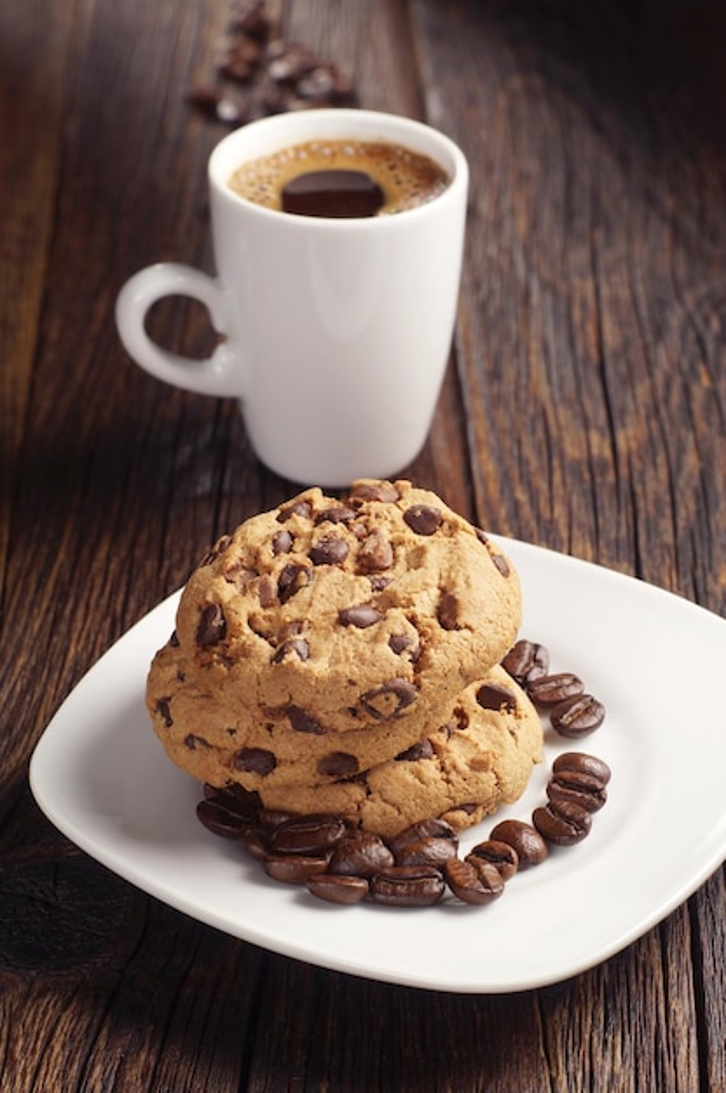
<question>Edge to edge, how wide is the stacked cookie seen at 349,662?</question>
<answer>0.057 m</answer>
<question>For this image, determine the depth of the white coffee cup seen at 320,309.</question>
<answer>0.457 m</answer>
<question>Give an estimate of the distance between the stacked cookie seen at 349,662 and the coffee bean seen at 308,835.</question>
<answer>0.029 m</answer>
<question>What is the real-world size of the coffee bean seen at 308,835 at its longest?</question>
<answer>0.012 m</answer>
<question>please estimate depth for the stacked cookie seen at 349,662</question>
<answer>0.355 m</answer>
